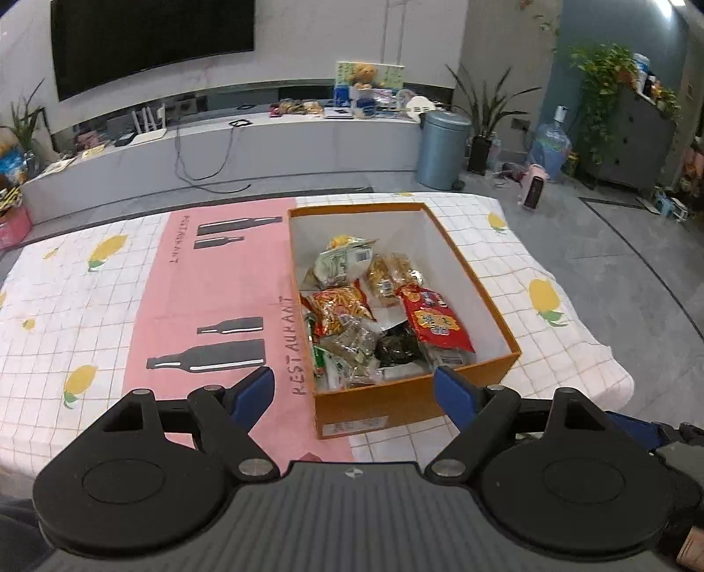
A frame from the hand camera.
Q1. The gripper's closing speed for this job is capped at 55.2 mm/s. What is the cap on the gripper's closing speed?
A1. 55.2 mm/s

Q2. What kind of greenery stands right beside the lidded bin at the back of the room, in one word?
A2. Plant

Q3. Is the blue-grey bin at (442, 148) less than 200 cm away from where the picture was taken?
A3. Yes

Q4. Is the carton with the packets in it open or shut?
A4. It is open at the top.

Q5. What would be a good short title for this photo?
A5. Box of snacks on a table

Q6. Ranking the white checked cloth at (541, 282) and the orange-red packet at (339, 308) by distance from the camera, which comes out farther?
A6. The white checked cloth

